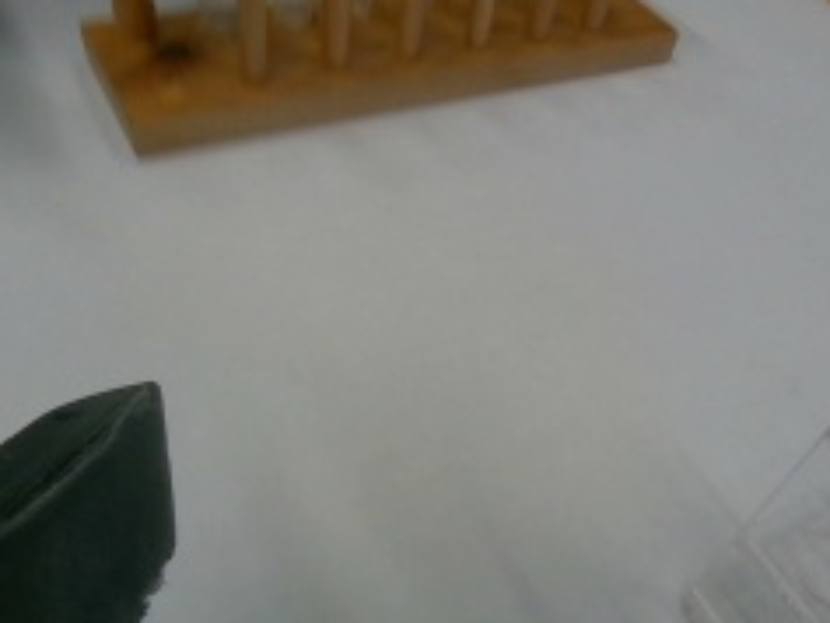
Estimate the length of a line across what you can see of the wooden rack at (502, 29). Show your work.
True span ≈ 24.0 cm
Opposite edges: (89, 52), (670, 52)
Span in the image = 670 − 89 = 581 px
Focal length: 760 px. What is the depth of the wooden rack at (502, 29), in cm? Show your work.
Distance from the camera = focal length × true span ÷ span in the image = 760 × 24.0 ÷ 581 = 31.4 cm
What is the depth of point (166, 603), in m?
0.159
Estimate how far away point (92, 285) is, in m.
0.213
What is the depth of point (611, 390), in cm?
21.6
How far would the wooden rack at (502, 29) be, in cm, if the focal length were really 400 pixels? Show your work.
Distance from the camera = focal length × true span ÷ span in the image = 400 × 24.0 ÷ 581 = 16.5 cm
